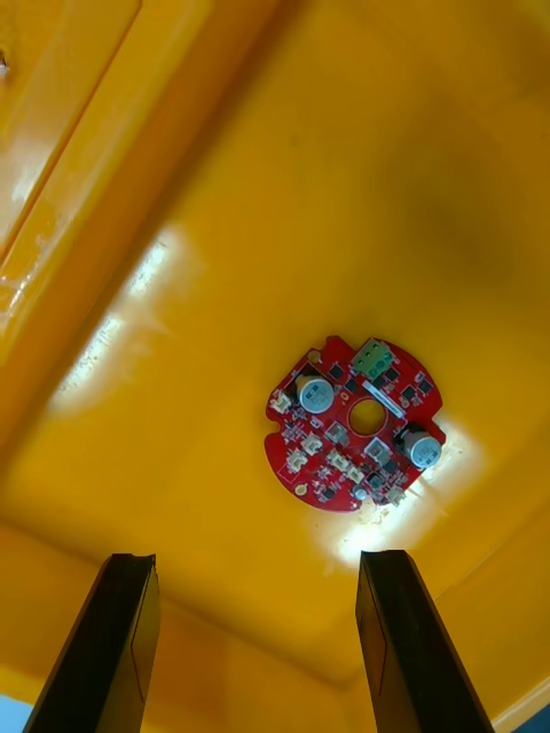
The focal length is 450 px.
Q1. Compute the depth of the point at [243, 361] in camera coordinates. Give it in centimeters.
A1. 22.0 cm or so.

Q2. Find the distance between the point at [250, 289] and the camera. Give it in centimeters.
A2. Around 20.8 cm.

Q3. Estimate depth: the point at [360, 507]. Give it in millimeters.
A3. Maybe 233 mm.

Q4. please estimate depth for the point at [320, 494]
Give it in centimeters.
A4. About 22.8 cm.

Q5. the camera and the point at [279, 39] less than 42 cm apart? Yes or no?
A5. yes

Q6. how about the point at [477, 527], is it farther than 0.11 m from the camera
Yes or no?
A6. yes

